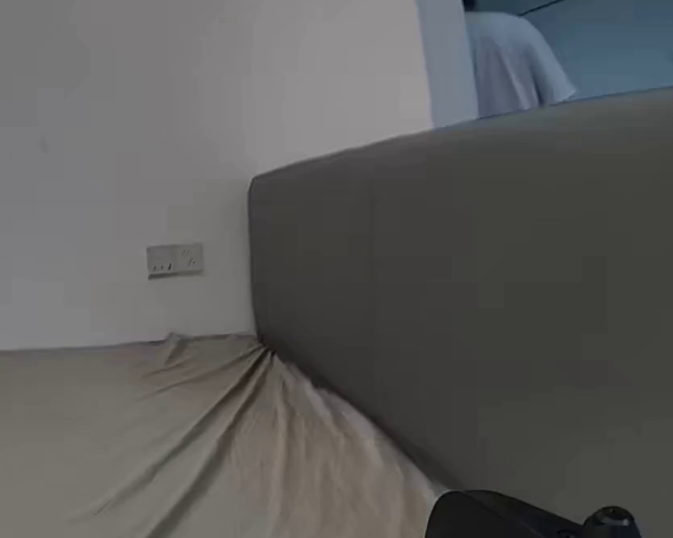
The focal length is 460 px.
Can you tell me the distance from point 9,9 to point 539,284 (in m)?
1.564

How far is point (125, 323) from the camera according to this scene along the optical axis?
1333mm

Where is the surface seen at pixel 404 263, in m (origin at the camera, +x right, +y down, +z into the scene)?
(0.107, -0.009, 0.727)

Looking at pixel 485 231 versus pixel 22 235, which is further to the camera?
pixel 22 235

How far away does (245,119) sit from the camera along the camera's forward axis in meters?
1.454

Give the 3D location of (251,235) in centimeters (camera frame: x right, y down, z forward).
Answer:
(-26.6, -10.5, 143.5)

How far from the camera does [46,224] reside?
1181 millimetres

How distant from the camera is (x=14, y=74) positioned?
3.536ft

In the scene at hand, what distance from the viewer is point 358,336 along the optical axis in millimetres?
868

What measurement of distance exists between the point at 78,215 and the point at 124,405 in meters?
0.673

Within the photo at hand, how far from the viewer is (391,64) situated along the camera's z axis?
81.7 cm

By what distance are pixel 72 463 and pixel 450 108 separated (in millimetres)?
880

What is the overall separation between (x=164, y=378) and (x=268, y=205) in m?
0.547

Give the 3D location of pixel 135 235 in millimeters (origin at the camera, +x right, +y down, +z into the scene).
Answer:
(-613, -107, 1320)

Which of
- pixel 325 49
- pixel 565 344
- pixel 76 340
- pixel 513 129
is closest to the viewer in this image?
pixel 565 344

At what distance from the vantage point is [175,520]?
53.1 cm

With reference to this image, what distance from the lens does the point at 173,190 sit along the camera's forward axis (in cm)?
136.4

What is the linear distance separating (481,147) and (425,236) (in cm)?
16.4

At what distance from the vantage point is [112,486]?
1.905 feet

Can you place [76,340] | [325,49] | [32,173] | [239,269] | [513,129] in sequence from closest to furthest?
1. [513,129]
2. [325,49]
3. [32,173]
4. [76,340]
5. [239,269]

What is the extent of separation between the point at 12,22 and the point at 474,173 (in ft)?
4.587

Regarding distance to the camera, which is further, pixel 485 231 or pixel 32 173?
pixel 32 173

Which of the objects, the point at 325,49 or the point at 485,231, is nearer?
the point at 485,231
